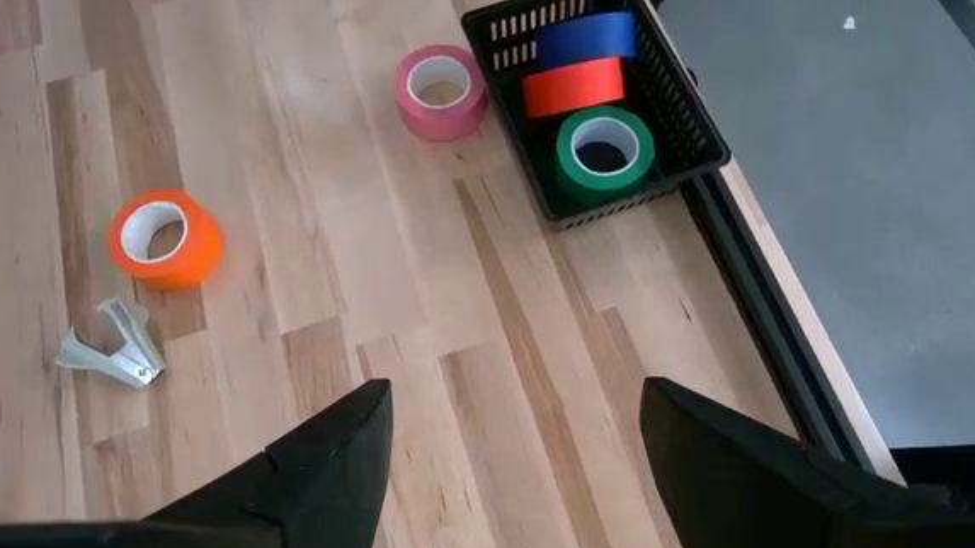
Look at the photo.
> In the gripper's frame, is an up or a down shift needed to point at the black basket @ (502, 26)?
up
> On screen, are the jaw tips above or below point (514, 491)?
above
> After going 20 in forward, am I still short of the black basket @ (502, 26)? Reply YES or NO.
NO
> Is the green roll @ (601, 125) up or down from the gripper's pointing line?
up
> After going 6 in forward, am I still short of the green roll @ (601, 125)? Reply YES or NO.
YES
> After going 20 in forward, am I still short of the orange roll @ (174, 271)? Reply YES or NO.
NO
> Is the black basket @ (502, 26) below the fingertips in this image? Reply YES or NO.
NO
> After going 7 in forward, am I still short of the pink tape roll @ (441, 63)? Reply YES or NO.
YES
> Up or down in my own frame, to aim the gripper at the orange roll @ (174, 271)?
down
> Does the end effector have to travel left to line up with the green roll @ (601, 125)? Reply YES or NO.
NO
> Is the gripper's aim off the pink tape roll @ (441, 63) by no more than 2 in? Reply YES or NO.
NO
